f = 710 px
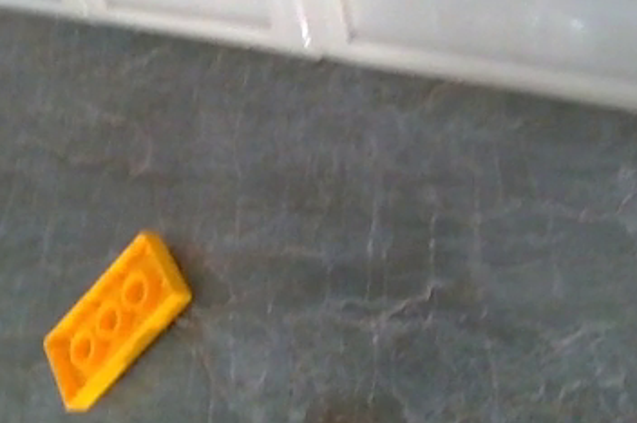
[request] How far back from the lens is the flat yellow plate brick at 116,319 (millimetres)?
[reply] The flat yellow plate brick at 116,319 sits about 270 mm away.
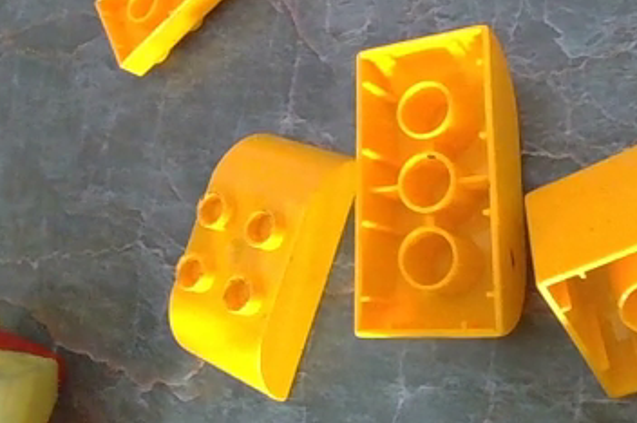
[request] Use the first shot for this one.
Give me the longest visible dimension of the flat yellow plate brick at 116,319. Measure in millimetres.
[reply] close to 67 mm
